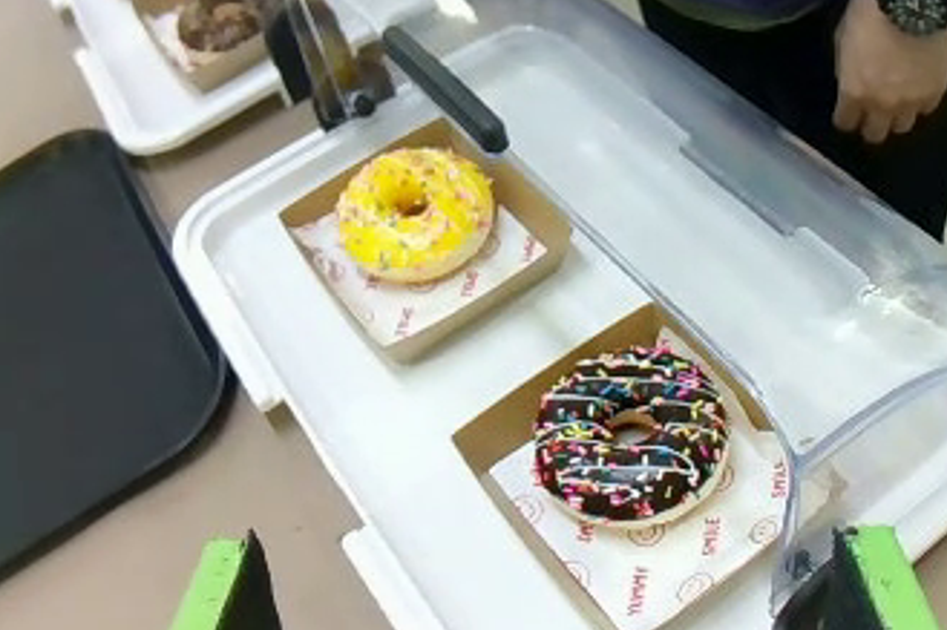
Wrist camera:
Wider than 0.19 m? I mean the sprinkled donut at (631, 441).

no

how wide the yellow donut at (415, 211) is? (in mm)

95 mm

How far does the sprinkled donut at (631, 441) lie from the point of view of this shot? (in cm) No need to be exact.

48 cm

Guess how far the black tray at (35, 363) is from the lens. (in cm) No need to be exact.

60 cm

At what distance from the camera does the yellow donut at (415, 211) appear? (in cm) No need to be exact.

63 cm

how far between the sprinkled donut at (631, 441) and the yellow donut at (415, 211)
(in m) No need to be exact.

0.22 m

